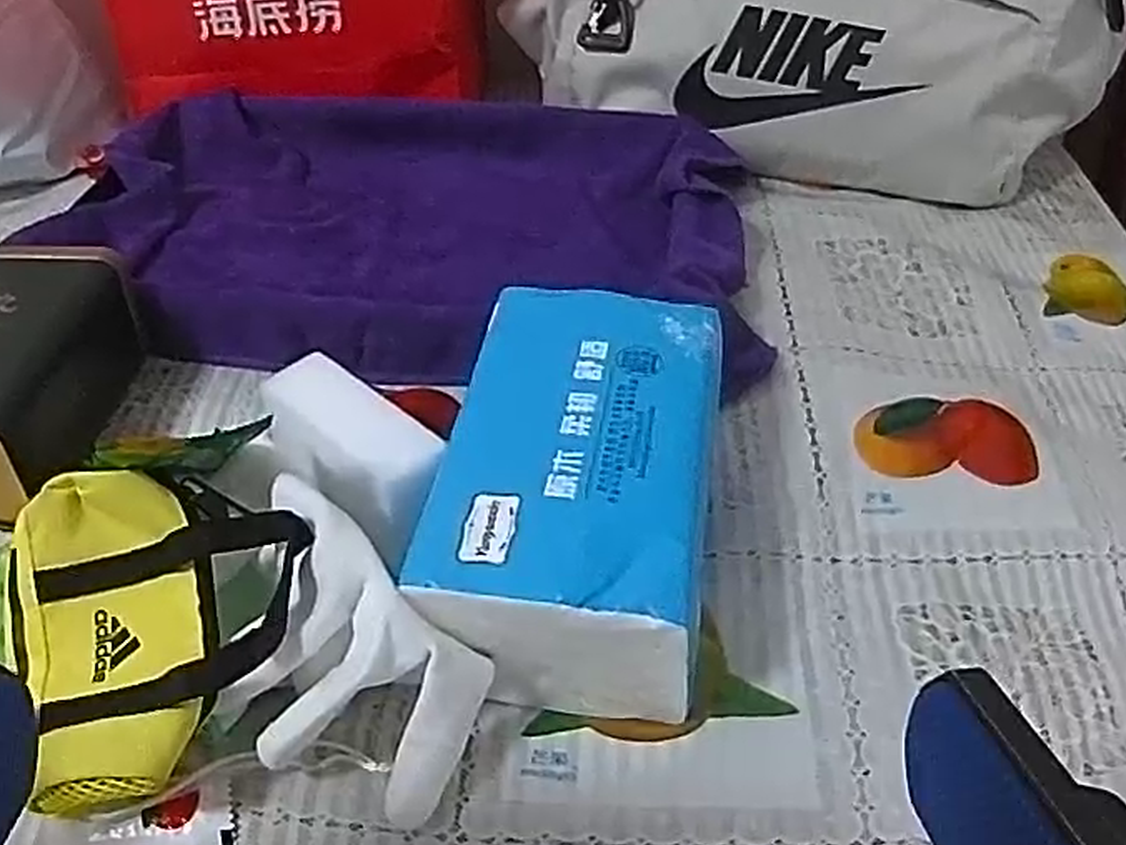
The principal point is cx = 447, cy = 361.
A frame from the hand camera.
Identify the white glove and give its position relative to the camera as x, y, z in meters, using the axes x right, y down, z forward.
[-0.036, 0.075, 0.298]
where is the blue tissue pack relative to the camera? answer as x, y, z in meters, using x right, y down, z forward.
[0.029, 0.041, 0.312]
